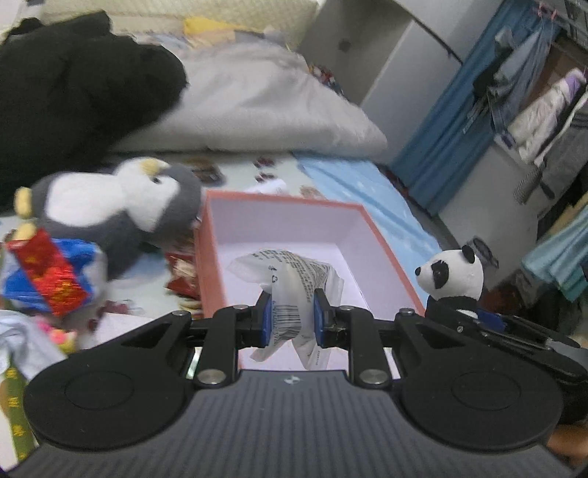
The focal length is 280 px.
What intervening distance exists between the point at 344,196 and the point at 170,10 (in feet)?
5.01

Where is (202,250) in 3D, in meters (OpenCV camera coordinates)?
(-0.134, 0.029, 0.389)

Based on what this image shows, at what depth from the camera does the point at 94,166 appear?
397 mm

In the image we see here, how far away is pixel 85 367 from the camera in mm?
51

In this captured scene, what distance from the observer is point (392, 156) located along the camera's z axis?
2.32 metres

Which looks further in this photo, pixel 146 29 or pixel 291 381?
pixel 146 29

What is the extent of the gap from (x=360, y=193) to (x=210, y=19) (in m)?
1.29

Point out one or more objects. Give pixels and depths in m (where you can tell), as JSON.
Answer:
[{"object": "crumpled white plastic packet", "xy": [290, 279], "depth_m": 0.145}, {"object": "grey duvet", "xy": [265, 107]}, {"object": "black jacket", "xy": [74, 96]}, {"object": "open pink box", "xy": [210, 250], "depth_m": 0.342}]

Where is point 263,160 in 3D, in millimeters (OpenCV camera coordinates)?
(-80, -184, 712)

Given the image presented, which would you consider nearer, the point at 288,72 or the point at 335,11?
the point at 288,72

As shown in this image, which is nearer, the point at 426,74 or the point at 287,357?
the point at 287,357

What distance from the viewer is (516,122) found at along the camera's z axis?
3.551 feet

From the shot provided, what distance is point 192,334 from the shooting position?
0.09m

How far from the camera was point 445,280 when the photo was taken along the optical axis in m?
0.20

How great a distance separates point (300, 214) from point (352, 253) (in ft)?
0.48

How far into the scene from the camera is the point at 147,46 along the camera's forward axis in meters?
0.39

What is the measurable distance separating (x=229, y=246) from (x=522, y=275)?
1696 millimetres

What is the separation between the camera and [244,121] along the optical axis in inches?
23.25
